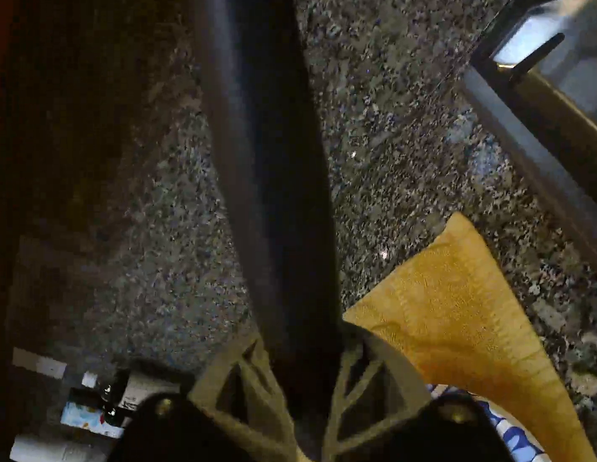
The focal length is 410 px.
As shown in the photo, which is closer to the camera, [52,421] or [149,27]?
[149,27]

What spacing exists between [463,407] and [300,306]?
0.126 feet

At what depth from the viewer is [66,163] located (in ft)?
1.69

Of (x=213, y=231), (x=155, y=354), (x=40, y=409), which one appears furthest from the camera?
(x=40, y=409)

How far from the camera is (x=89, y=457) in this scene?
2.807 ft

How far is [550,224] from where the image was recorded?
27.4 cm

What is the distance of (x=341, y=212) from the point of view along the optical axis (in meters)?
0.57

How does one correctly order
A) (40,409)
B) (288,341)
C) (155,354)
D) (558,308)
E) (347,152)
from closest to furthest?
(288,341)
(558,308)
(347,152)
(155,354)
(40,409)

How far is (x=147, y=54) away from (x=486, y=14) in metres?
0.38

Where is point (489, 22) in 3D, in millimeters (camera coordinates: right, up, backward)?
(213, 233, -423)

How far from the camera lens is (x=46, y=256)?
619 mm

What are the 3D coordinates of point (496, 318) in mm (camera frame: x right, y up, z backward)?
(140, -63, -281)

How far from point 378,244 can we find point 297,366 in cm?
37.2

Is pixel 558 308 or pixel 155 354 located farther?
pixel 155 354

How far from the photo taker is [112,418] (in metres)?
0.81

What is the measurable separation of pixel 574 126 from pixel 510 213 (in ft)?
0.26

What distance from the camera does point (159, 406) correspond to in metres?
0.08

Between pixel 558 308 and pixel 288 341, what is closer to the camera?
pixel 288 341

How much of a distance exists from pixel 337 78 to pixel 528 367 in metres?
0.35

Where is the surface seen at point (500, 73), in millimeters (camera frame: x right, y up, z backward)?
(185, 144, -353)

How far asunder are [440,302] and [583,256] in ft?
0.39

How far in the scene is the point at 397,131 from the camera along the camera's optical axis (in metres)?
0.51

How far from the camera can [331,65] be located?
45.2cm
